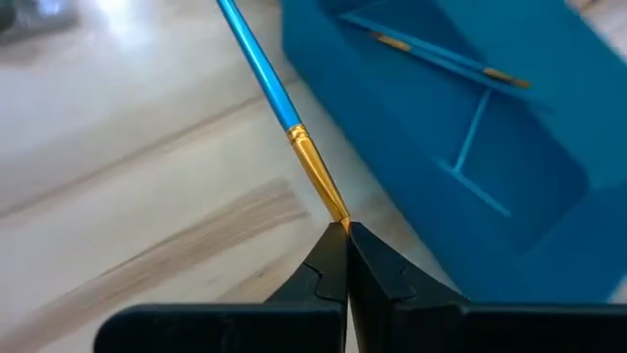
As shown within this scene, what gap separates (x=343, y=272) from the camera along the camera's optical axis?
0.233 feet

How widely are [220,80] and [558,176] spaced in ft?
0.90

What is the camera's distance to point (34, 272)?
0.16 m

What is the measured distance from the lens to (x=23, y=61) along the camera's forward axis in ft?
0.65

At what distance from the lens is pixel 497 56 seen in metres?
0.28

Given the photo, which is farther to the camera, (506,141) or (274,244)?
(506,141)

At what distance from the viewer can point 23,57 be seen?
19.8 centimetres

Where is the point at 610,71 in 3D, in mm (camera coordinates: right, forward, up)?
(215, 229, 79)

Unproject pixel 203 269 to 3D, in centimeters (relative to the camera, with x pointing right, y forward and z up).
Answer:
(-6.4, 17.8, -5.0)

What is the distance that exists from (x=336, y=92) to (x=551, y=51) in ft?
0.62

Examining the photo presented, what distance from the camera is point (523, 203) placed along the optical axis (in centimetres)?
23.7

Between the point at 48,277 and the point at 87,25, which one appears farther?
the point at 87,25

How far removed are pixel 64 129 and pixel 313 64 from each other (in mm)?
158

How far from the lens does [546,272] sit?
19.5 centimetres

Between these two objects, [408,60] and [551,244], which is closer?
[551,244]

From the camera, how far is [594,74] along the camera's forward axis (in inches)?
9.36

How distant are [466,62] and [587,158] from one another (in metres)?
0.13

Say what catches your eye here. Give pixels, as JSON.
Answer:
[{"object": "blue brush", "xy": [262, 72]}]
